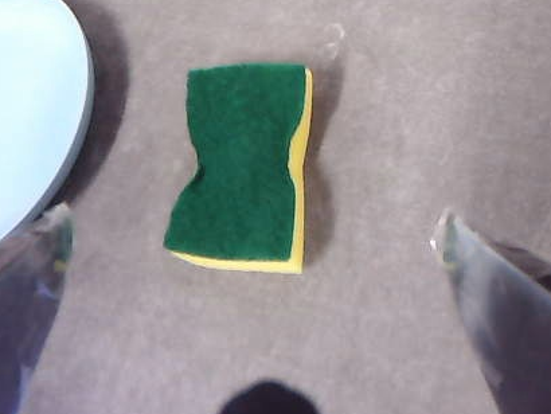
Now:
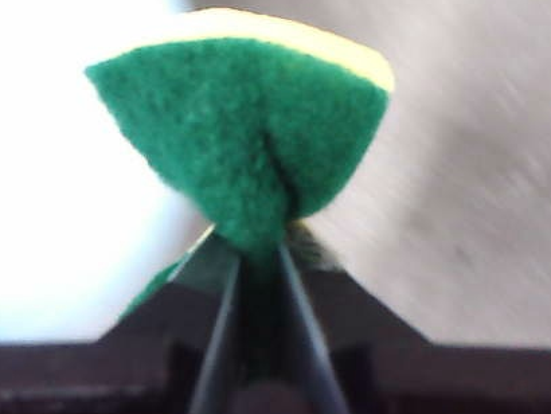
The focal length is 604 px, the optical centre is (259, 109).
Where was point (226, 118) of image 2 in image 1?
moved
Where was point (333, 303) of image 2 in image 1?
on the gripper
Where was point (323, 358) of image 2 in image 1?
on the gripper
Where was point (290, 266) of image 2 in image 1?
on the gripper
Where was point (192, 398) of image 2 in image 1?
on the gripper
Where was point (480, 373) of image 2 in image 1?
on the gripper
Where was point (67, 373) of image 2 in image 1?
on the gripper
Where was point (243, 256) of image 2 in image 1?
on the gripper
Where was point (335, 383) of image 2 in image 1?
on the gripper
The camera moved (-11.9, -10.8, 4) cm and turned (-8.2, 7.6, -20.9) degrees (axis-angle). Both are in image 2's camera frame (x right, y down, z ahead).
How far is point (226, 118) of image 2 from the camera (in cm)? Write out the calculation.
In image 1: it moved, so can't triangulate
Depth ≈ 10.2 cm
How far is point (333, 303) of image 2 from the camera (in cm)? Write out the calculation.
In image 1: it moves with the camera, so can't triangulate
Depth ≈ 9.0 cm
